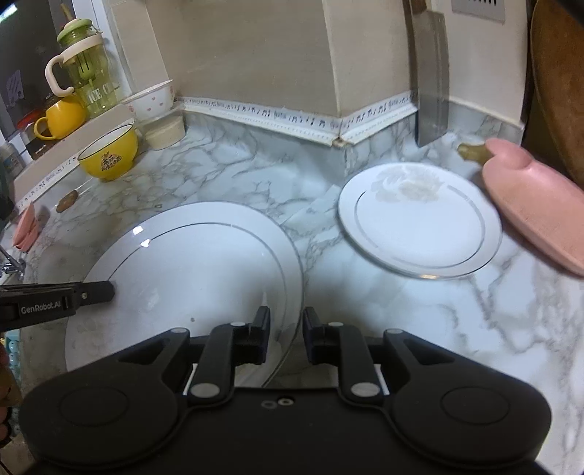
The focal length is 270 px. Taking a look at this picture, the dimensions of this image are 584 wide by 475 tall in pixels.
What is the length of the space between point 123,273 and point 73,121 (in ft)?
1.637

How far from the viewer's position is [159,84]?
0.469 metres

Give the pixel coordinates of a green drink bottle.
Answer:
[85, 77]

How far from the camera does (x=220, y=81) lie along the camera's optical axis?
0.359 m

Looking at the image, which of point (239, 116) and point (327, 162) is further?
point (239, 116)

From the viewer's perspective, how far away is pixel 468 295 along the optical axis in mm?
177

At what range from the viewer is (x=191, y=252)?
0.214 m

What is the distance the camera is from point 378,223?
244 millimetres

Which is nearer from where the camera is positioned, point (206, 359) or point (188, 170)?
point (206, 359)

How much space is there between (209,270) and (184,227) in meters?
0.047

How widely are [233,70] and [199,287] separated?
301 millimetres

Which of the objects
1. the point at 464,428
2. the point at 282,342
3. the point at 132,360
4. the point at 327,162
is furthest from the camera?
the point at 327,162

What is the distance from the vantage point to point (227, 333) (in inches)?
3.51

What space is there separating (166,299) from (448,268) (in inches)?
8.98

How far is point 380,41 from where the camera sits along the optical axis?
21.8 cm

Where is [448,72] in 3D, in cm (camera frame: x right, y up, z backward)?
(24.1, 26.2, -28.7)

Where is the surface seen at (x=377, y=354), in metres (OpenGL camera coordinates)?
(0.032, -0.037, -0.086)

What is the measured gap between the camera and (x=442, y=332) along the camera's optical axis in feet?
0.536
